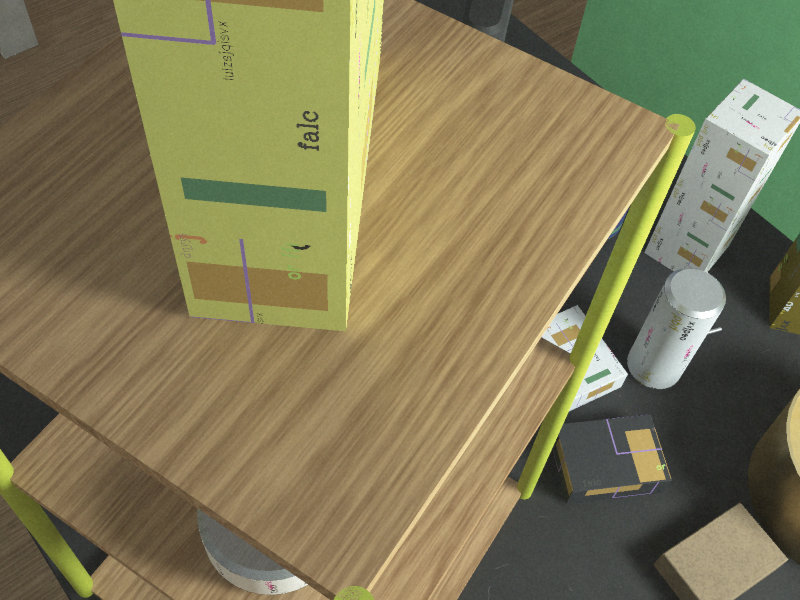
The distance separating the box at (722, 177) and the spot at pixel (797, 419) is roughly 0.242 m.
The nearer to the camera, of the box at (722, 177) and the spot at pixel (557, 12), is the box at (722, 177).
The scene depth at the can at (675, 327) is 0.811 m.
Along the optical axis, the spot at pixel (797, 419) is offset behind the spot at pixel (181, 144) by 0.595 m.
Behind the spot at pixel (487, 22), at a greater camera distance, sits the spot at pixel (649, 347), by 0.226 m.
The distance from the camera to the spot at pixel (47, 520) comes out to 0.639 m.
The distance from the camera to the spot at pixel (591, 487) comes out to 0.809 m.
